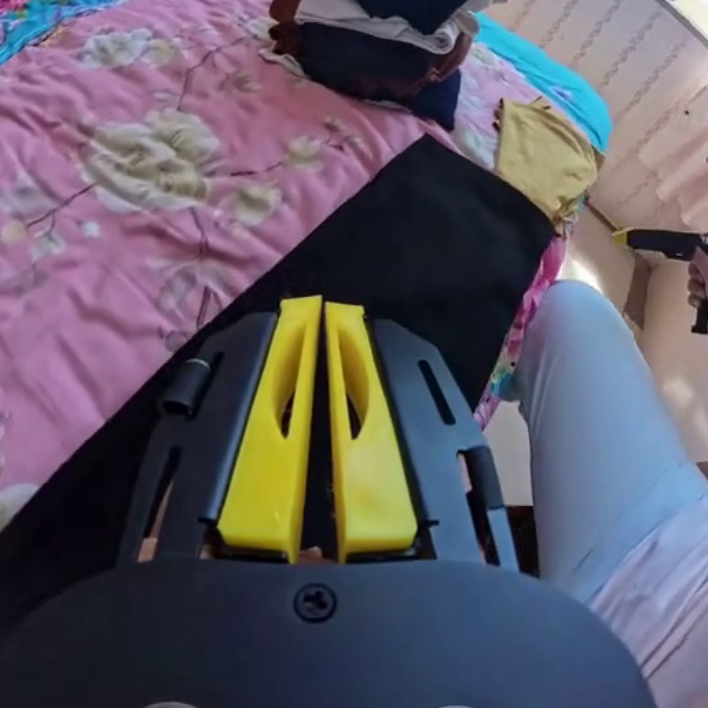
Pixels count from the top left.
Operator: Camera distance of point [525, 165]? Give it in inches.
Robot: roughly 23 inches
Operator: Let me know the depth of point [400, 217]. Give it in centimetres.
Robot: roughly 46 centimetres
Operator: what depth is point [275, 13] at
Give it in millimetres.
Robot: roughly 506 millimetres
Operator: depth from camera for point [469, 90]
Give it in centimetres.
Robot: roughly 65 centimetres
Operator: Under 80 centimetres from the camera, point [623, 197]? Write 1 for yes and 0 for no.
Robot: 0
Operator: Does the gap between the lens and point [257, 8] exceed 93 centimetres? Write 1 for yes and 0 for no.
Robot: 0
